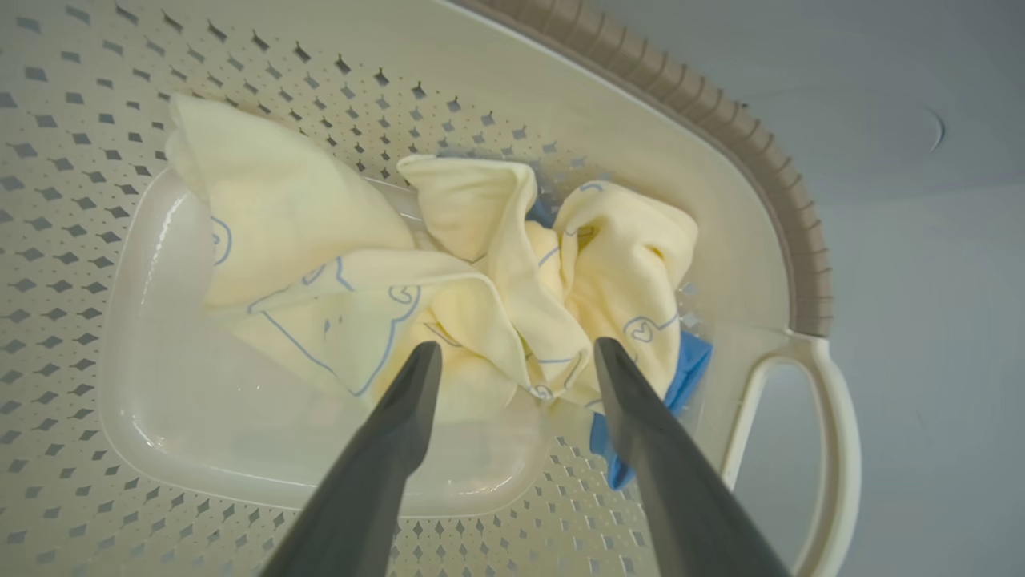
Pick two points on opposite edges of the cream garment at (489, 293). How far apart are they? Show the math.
Real size ≈ 18.6 cm
Opposite edges: (214, 238), (678, 332)
Size in pixels = sqrt((678 - 214)^2 + (332 - 238)^2) = 473 px
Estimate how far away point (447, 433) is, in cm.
21.9
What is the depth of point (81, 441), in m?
0.17
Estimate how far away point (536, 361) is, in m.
0.16
